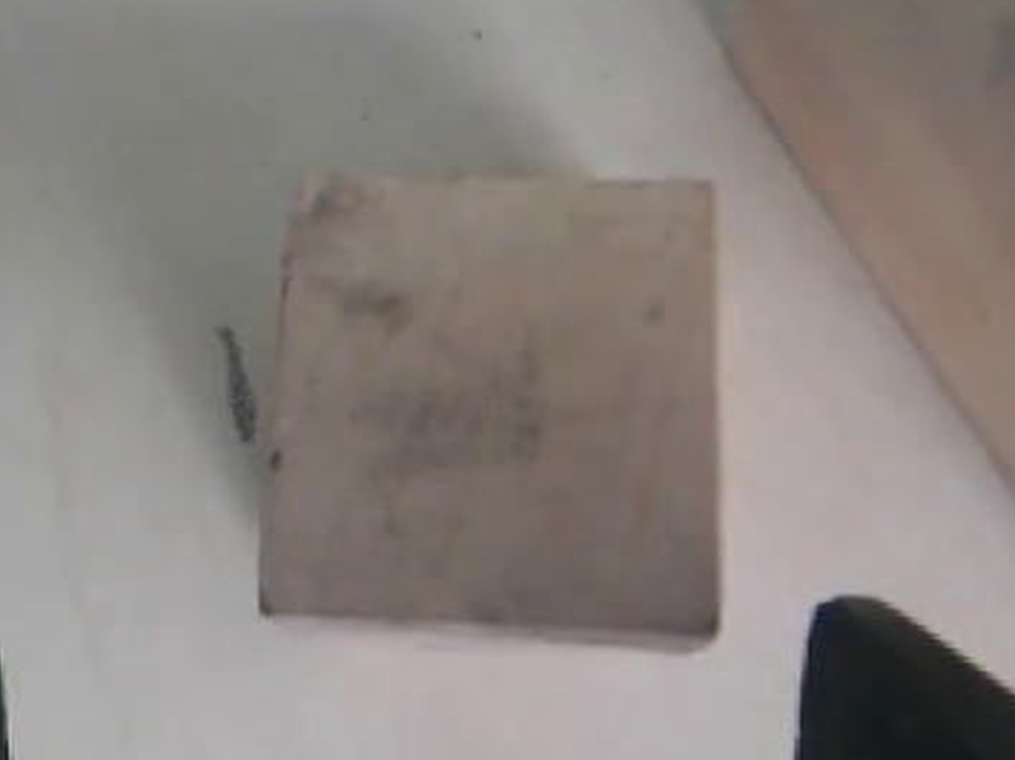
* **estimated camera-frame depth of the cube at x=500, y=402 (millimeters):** 121
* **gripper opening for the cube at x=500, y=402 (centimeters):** 3.8
